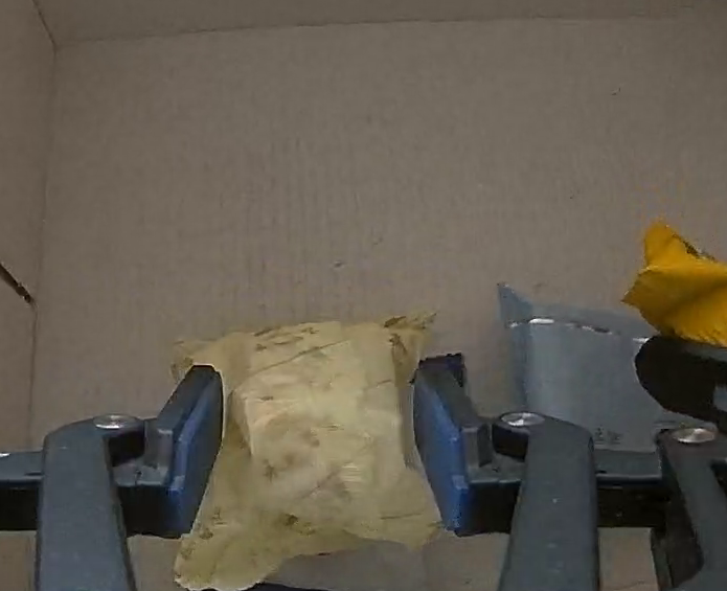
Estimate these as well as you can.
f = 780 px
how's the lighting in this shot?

It's fairly dim but even, and the main objects are still easy to make out.

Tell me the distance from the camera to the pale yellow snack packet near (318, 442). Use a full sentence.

The distance between the lens and the pale yellow snack packet near (318, 442) is 15.8 centimetres.

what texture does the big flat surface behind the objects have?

faint cardboard-like ridges

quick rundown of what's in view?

A pale yellow packet between blue-padded gripper fingers, a grey packet, a bright yellow-orange packet partly cut off, and cardboard-like surfaces around them.

